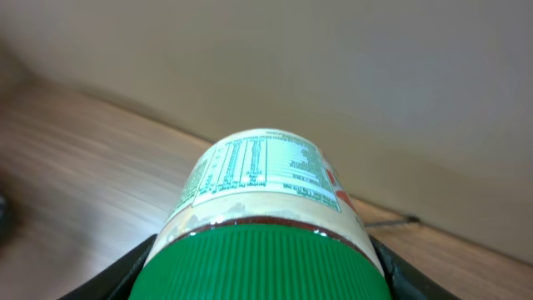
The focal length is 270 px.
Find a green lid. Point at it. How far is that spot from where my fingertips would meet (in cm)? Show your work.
Where the fingertips would meet: at (263, 248), depth ≈ 9.5 cm
Green lid: at (254, 262), depth ≈ 5.4 cm
Forward = object depth − fingertip depth = 5.4 − 9.5 = -4.1 cm
Right of the fingertips ≈ -0.2 cm
Down from the fingertips ≈ -1.2 cm
Total distance = √(forward² + right² + down²) = √((-4.1)² + (-0.2)² + (-1.2)²) = 4.3 cm
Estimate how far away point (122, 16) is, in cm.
35.2
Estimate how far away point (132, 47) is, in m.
0.394
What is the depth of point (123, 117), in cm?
55.5
